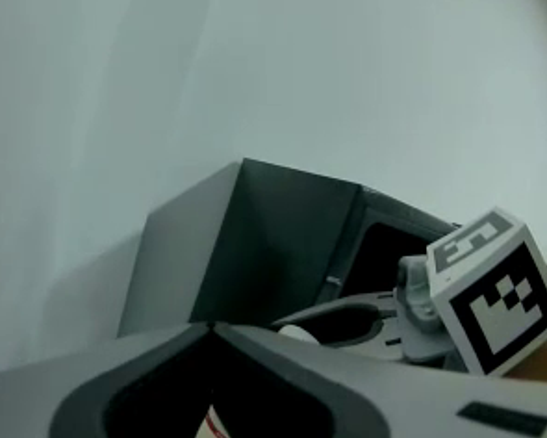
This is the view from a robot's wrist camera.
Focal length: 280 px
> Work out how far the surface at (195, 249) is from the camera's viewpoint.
63.3 centimeters.
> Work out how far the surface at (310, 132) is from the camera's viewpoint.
66.9 centimeters.
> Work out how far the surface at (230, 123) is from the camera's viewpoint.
57.7 centimeters.
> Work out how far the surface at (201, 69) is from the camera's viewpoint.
51.1 centimeters.
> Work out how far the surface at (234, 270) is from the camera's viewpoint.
52.3 centimeters.
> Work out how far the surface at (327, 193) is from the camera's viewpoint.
35.3 centimeters.
